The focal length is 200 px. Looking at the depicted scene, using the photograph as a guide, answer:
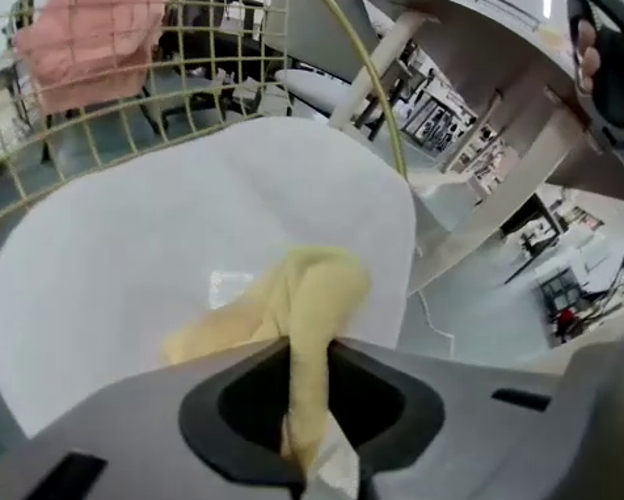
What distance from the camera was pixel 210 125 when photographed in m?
0.94

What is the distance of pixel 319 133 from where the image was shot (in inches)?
9.65

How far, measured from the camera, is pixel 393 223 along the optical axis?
0.765ft

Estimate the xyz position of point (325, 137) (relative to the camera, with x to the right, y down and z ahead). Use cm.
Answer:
(1.9, -15.4, 24.5)

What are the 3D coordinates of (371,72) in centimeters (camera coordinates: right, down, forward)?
(9.6, -27.8, 23.9)

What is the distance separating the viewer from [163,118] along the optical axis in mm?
745

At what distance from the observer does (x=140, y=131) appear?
739 millimetres

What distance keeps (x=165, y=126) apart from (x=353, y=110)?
1004mm

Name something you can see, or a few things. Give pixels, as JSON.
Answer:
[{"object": "seat", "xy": [150, 253]}, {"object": "cloth", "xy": [299, 298]}]

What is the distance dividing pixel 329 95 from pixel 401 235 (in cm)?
59.9

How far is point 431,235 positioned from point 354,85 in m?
0.35

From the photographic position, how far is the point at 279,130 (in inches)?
9.05

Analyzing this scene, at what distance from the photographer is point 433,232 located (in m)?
0.34

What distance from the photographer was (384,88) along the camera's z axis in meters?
0.44
